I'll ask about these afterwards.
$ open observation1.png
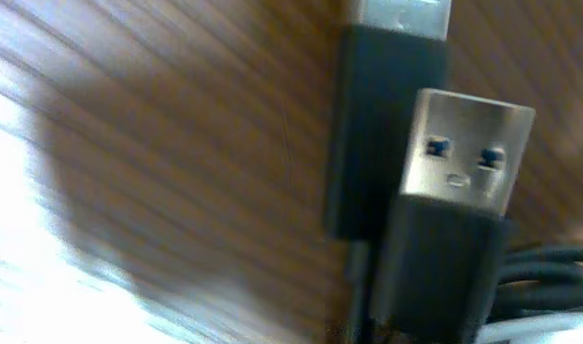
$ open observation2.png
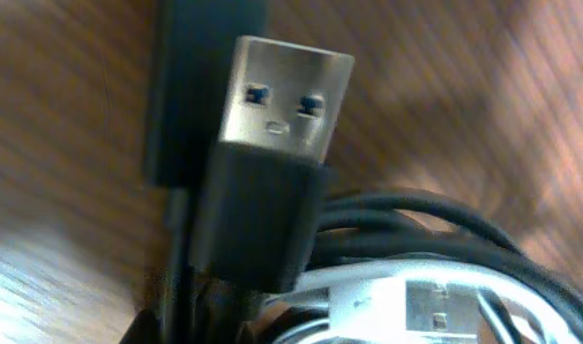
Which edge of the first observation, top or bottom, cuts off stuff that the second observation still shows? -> bottom
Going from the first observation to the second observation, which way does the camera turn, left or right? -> right
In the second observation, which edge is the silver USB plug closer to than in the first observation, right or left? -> left
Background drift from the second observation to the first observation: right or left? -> right
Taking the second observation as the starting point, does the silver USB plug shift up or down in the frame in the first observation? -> down
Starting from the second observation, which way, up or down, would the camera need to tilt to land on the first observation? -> up
